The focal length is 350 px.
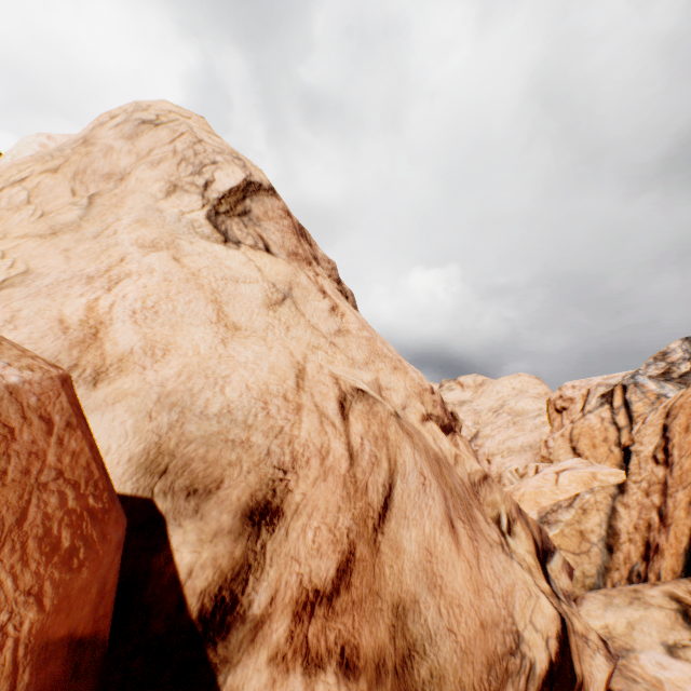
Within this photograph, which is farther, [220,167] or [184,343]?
[220,167]

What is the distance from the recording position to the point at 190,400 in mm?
3939

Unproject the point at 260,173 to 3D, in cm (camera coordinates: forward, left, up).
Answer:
(1009, 248, 503)

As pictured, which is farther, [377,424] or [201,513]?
[377,424]

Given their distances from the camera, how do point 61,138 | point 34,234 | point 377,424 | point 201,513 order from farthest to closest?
point 61,138 > point 34,234 > point 377,424 > point 201,513

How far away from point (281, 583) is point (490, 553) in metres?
3.59

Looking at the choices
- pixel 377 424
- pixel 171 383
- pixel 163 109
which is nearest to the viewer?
pixel 171 383

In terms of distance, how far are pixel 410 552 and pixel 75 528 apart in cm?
357

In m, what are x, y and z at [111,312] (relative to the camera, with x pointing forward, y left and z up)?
(4.40, 2.98, 0.42)

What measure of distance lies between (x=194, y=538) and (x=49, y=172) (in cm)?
961

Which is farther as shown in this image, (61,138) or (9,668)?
(61,138)

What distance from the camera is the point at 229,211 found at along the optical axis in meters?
8.14

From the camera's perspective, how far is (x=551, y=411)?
33.6m

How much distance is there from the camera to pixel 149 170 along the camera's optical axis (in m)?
7.73

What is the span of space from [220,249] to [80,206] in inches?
105

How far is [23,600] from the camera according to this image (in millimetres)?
1720

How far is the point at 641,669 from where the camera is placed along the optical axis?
7570 millimetres

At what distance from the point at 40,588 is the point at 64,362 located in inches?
107

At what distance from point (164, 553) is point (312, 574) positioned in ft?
4.47

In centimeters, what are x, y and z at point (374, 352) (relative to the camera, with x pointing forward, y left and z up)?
(782, -65, -16)

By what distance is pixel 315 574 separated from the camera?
335 centimetres

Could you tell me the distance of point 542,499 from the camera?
23.1 m

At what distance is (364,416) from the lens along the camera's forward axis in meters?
5.00
